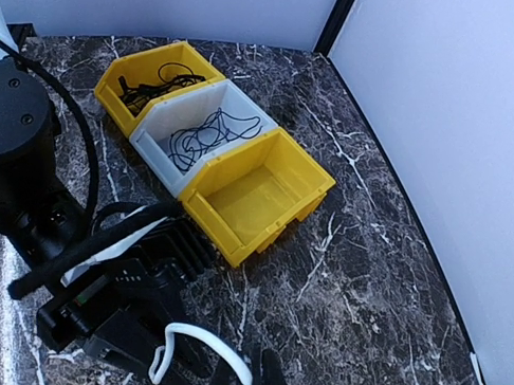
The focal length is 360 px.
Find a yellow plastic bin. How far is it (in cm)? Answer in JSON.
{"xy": [250, 190], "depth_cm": 54.2}
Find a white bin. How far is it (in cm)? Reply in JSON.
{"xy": [184, 111], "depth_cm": 53.5}
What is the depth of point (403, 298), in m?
0.502
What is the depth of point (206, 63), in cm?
58.0
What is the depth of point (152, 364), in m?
0.203
